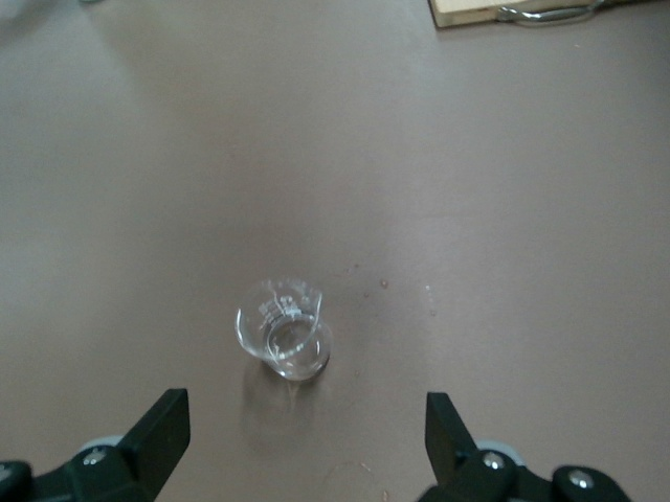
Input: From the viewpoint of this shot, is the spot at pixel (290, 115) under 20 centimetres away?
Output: no
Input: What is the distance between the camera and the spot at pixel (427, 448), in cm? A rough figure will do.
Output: 15 centimetres from the camera.
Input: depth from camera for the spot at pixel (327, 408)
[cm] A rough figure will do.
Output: That's 25 centimetres.
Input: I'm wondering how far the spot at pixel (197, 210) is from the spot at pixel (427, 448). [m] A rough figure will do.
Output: Looks like 0.27 metres.
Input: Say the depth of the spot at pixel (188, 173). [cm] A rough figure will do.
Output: The depth is 37 centimetres.
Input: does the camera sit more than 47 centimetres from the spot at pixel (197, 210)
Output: no
